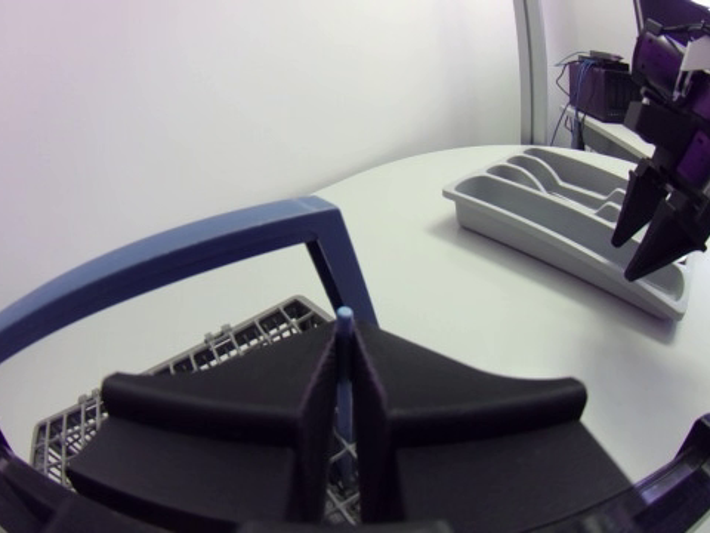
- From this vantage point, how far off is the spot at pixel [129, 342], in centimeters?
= 35.7
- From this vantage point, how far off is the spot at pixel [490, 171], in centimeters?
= 48.5
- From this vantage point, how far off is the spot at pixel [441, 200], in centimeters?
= 54.0
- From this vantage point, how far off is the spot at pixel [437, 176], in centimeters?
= 62.8
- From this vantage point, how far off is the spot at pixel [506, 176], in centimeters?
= 49.5
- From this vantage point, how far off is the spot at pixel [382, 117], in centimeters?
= 70.8
